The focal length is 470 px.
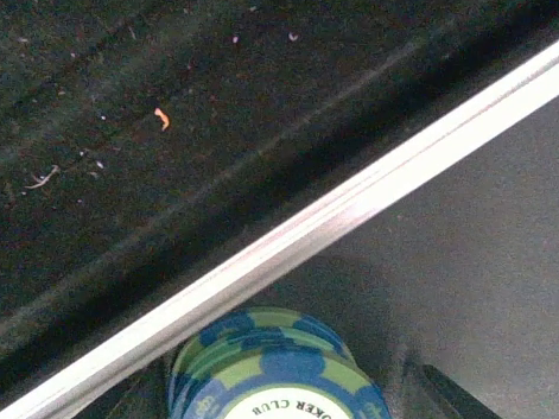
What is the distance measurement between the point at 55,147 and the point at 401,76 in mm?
52

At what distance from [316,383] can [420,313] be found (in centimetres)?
2.8

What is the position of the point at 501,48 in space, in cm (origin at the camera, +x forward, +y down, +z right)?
(5.2, -1.8, 2.5)

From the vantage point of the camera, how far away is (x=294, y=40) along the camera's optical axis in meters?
0.068

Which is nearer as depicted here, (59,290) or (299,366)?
(59,290)

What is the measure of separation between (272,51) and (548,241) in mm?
63

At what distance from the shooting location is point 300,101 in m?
0.056

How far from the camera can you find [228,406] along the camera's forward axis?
0.077 metres

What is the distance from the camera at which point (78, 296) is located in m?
0.055

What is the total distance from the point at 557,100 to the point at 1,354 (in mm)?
96

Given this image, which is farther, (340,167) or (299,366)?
(299,366)

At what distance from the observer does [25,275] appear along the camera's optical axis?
0.204ft

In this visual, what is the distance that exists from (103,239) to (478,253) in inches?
2.68

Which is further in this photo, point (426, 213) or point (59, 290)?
point (426, 213)

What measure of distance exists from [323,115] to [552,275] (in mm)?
65

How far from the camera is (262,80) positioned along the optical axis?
65 millimetres

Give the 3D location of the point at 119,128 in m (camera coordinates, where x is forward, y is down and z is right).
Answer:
(0.071, -0.012, -0.025)

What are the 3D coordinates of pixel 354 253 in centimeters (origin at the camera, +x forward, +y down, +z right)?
(8.9, 0.8, 1.4)

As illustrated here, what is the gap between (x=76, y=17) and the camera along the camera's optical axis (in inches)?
2.59

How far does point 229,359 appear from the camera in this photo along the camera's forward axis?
78 millimetres

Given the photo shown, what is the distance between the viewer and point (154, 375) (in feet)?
0.287
